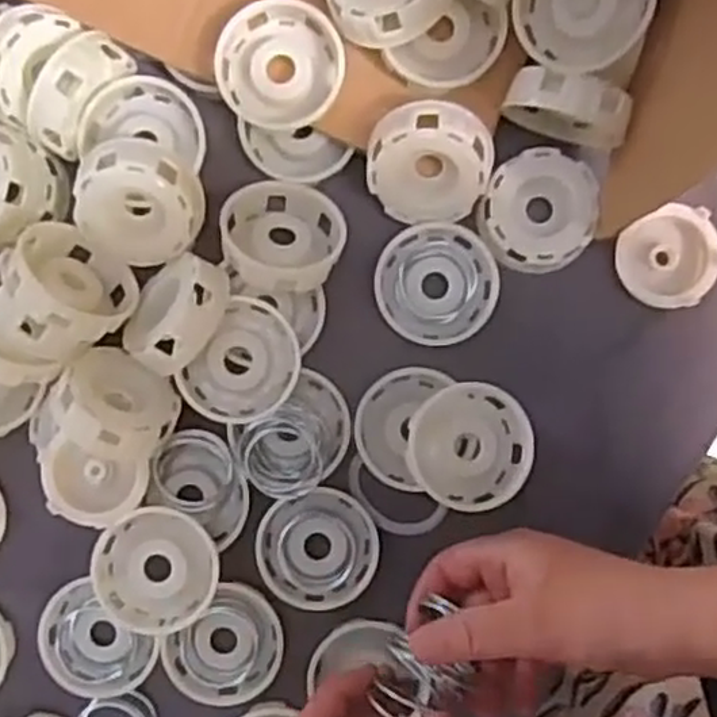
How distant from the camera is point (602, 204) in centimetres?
45.7

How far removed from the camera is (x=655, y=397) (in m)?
0.467

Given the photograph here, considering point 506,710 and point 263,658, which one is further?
point 263,658

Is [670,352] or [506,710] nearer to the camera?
[506,710]

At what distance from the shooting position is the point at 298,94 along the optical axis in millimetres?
454

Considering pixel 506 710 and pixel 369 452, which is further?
pixel 369 452

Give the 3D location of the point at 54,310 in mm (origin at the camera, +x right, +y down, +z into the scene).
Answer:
(-141, -22, 408)

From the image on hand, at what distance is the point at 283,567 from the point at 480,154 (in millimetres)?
226

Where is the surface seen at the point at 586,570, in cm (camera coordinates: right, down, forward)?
(9.0, 8.4, 35.2)

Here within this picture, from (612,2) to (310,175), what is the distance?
6.30 inches

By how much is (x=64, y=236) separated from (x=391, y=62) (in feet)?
0.602

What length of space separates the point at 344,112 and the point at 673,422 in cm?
23.0

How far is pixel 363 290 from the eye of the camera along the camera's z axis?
46.3cm

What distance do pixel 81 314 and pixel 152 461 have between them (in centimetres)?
7.9

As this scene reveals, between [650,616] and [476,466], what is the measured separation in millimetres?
123

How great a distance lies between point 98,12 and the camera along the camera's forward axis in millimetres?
466

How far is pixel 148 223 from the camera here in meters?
0.438

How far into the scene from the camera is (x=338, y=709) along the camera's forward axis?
1.198 ft

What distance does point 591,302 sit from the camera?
46.8 centimetres

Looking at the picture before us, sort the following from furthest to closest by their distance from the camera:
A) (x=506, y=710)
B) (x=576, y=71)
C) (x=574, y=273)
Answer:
(x=574, y=273) → (x=576, y=71) → (x=506, y=710)

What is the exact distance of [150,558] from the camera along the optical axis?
1.411 ft

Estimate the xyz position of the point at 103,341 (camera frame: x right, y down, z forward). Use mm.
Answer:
(-127, -8, 438)

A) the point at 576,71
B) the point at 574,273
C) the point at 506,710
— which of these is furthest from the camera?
the point at 574,273
